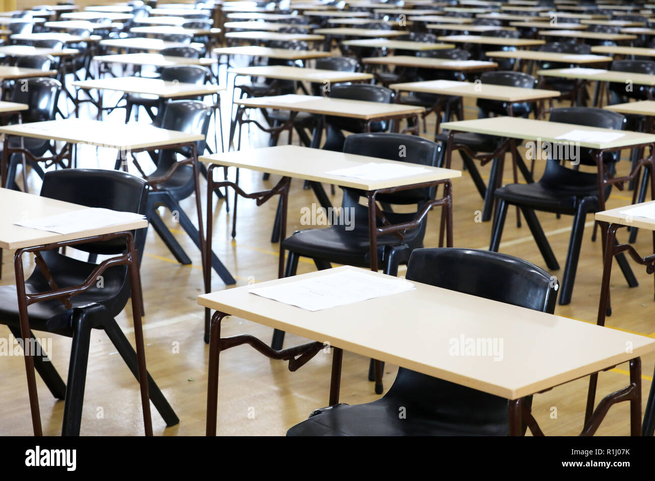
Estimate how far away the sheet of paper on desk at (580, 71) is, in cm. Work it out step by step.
Opposite edges: (560, 70), (606, 72)
Actual size ≈ 34.7 cm
Size in pixels = sqrt((606 - 560)^2 + (72 - 70)^2) = 46 px
Focal length ≈ 900 px
Depth = focal length * actual size / size in pixels = 900 * 34.7 / 46 = 678.9 cm
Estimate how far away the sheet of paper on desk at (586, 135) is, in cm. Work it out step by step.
Opposite edges: (561, 135), (621, 137)
Actual size ≈ 28.5 cm
Size in pixels = sqrt((621 - 561)^2 + (137 - 135)^2) = 60 px
Depth = focal length * actual size / size in pixels = 900 * 28.5 / 60 = 427.5 cm
